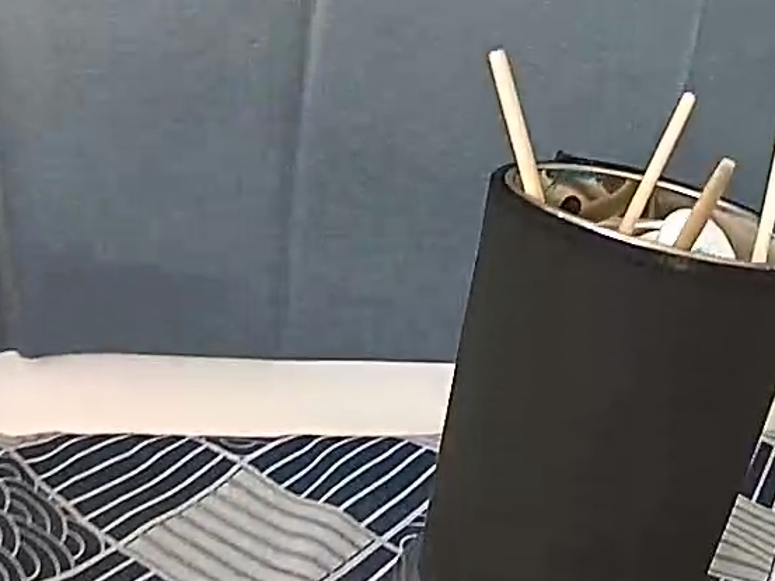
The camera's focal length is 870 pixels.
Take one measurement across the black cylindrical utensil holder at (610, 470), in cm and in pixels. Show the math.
True size ~ 9.8 cm
Edges: (446, 421), (740, 488)
Size in pixels = sqrt((740 - 446)**2 + (488 - 421)**2) = 302 px
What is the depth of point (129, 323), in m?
0.409
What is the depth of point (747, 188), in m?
0.477
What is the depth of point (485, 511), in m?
0.276
